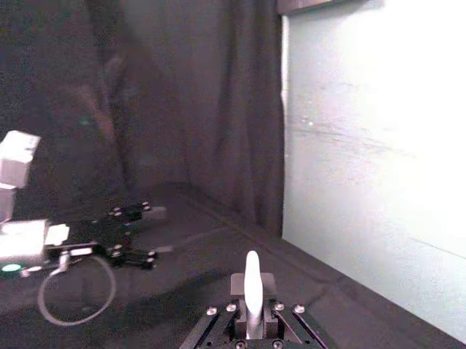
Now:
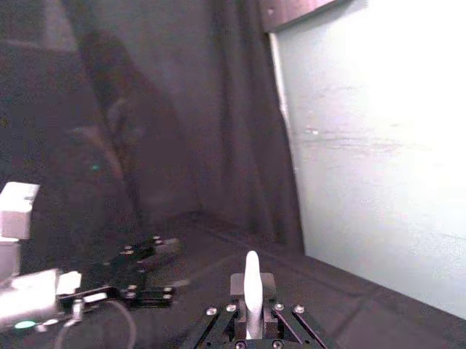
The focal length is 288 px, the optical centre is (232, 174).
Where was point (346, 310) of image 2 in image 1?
[312, 293]
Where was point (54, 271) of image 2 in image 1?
[43, 222]
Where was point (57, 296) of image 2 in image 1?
[45, 245]
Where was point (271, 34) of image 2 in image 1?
[284, 17]
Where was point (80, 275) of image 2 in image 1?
[68, 228]
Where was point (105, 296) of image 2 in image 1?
[90, 251]
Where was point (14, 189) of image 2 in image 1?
[16, 138]
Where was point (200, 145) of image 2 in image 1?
[196, 118]
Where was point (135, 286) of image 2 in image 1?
[121, 246]
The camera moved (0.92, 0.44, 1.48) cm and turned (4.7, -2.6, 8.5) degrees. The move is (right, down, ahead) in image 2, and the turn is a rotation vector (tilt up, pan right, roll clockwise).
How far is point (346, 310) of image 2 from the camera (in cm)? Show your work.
Match in image 1: (312, 293)
Lens distortion: small
Corrected for the turn = (312, 293) rotated by (-4.7, 2.6, -8.5) degrees = (349, 309)
Disparity in x = 349 - 346 = 3 px, too small to triangulate
Depth by eye ≈ 39.0 cm
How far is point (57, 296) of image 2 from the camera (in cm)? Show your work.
Match in image 1: (45, 245)
Lens distortion: small
Corrected for the turn = (45, 245) rotated by (-4.7, 2.6, -8.5) degrees = (72, 294)
Disparity in x = 72 - 57 = 15 px
Pixels from centre = 72 - 232 = -160 px
Depth = (focal length · move right - pixels from centre · move ahead) / disparity = (288 · 0.92 - (-160) · 1.48) / 15 = (264.96 - (-236.8)) / 15 = 501.76 / 15 = 33.5 cm
